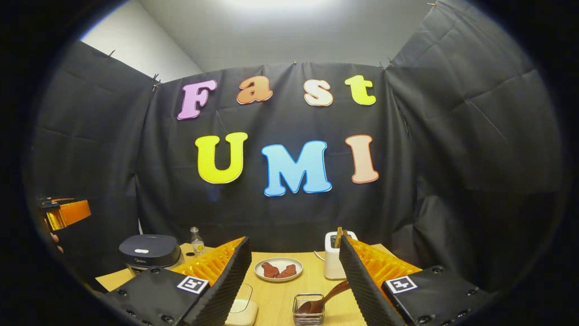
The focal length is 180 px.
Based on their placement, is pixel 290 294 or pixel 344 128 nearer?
pixel 290 294

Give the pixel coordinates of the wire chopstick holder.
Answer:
(310, 311)

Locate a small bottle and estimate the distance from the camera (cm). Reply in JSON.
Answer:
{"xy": [196, 241], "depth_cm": 69.6}

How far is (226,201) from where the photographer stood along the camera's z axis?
0.949m

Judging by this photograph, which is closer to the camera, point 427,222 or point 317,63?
point 427,222

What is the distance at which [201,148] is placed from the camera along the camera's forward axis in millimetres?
973

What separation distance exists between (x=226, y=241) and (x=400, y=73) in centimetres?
168.6

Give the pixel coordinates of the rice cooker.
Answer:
(149, 250)

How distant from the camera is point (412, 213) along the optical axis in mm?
795

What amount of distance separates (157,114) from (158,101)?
13.5 cm

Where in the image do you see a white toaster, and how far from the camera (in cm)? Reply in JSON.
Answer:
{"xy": [335, 254], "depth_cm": 50.4}

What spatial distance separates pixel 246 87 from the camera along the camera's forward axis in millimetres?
1052

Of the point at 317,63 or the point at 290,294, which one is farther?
the point at 317,63

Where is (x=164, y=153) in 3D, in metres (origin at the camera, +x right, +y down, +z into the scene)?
(-0.816, -0.070, 0.962)

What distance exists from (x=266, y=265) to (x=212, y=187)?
0.578m

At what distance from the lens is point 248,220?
3.034 feet

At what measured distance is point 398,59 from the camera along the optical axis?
0.907 m

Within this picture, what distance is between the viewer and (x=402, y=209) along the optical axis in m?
0.814

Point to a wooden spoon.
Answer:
(328, 297)

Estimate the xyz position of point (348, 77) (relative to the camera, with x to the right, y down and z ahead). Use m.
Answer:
(0.411, -0.695, 1.086)

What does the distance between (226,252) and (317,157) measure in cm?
88.5

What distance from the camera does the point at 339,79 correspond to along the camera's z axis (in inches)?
42.53
